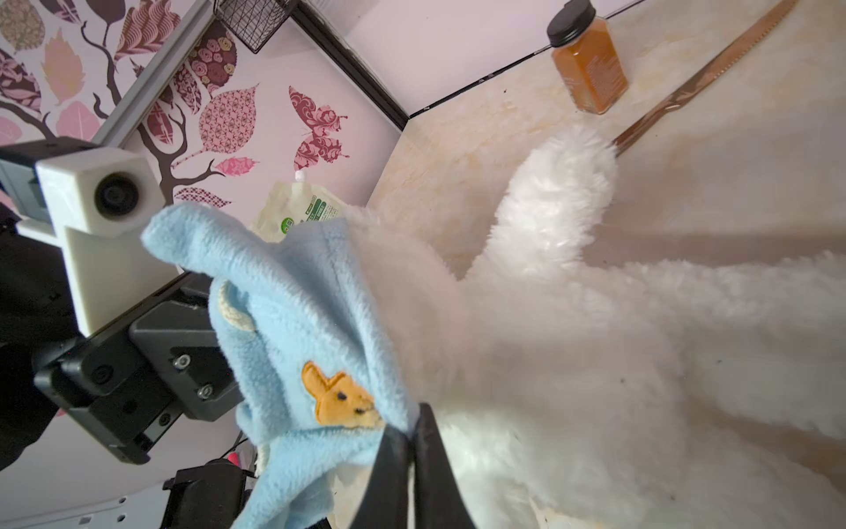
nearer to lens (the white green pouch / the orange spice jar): The orange spice jar.
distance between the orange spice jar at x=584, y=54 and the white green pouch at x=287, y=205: 48 centimetres.
